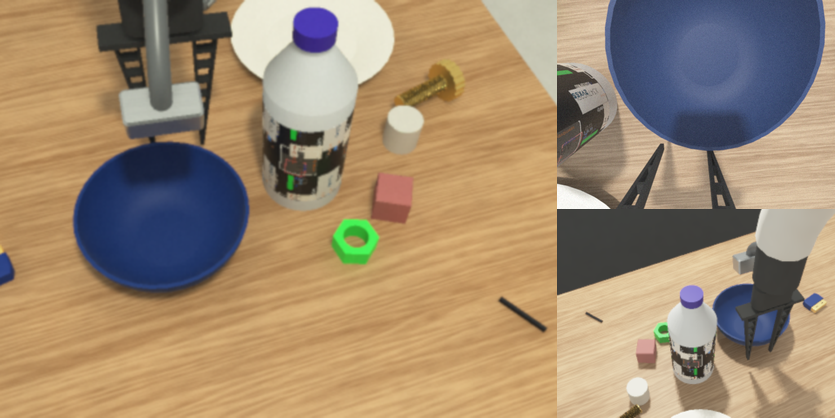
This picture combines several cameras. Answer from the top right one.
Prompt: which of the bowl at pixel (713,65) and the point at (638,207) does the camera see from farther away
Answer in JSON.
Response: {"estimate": "bowl at pixel (713,65)"}

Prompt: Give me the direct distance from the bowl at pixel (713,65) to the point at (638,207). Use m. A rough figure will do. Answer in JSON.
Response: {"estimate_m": 0.11}

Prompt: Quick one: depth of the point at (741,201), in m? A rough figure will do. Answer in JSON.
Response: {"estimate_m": 0.19}

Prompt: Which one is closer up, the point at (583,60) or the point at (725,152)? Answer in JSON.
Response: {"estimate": "point at (583,60)"}

